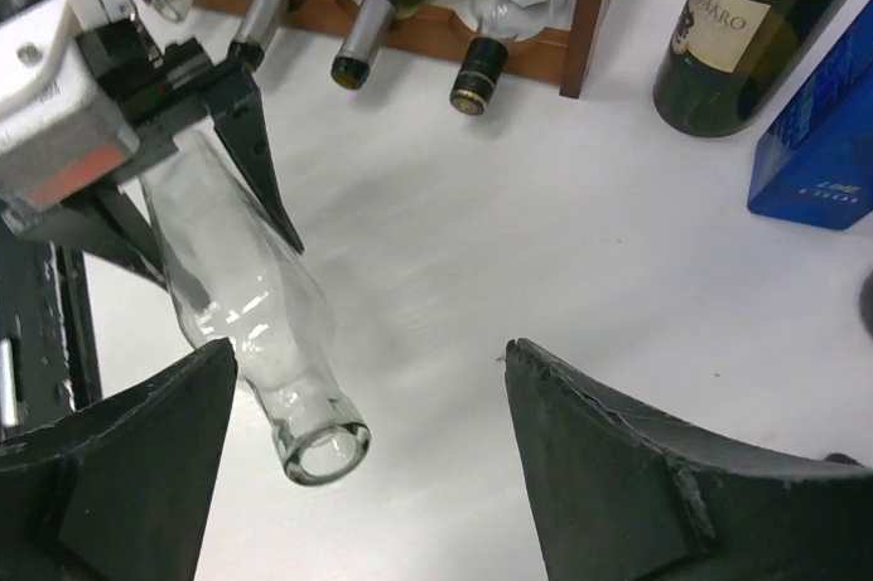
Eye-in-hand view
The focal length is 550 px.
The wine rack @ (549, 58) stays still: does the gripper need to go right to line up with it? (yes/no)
Yes.
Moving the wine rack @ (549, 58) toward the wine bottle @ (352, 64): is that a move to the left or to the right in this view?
left
